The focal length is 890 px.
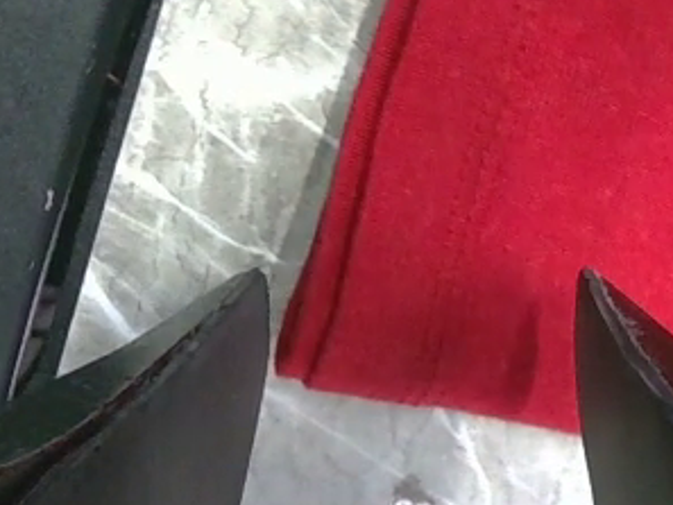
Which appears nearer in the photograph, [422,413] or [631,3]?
[631,3]

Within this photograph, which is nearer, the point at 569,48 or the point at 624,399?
the point at 624,399

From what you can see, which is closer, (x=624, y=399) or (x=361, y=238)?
(x=624, y=399)

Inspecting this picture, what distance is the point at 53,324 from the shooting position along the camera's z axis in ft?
0.53

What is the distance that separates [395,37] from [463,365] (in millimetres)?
64

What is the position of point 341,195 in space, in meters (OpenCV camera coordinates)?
(0.001, -0.010, 0.159)

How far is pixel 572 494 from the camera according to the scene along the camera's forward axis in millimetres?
191

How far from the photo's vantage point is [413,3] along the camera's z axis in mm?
151

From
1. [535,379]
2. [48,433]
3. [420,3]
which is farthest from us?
[535,379]

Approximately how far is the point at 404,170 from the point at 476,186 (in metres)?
0.01

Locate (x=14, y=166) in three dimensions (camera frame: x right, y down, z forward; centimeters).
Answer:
(-5.2, -1.4, 15.2)

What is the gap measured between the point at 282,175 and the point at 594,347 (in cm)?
6.4

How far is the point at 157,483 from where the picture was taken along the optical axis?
101 mm

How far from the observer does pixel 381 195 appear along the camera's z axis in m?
0.16

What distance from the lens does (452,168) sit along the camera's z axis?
0.524 ft

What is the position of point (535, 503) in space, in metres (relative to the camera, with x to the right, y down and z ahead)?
(0.043, 0.054, 0.190)

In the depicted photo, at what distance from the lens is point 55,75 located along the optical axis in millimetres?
148

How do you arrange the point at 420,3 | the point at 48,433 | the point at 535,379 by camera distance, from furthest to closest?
the point at 535,379, the point at 420,3, the point at 48,433

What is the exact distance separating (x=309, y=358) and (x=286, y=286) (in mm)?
14

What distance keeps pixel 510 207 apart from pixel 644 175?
2.8 cm

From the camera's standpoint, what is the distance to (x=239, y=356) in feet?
0.44

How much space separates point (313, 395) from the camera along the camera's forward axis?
0.572 feet
